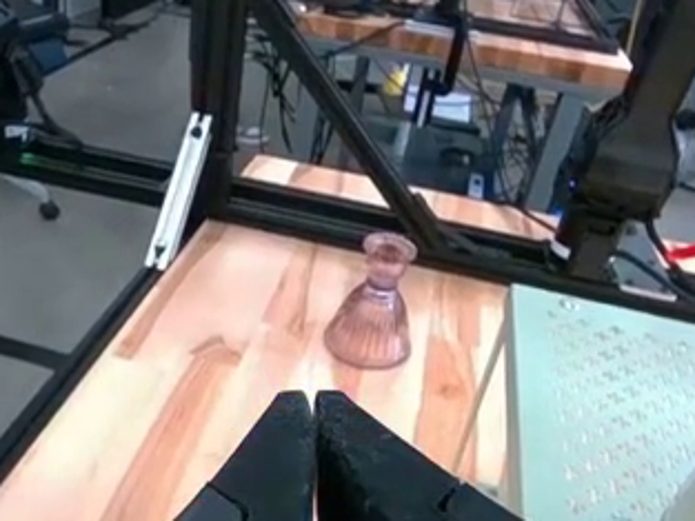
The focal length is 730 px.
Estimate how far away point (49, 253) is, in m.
2.169
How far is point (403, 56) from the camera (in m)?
1.568
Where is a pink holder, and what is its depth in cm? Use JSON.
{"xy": [374, 313], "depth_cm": 55.7}
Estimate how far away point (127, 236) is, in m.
2.292
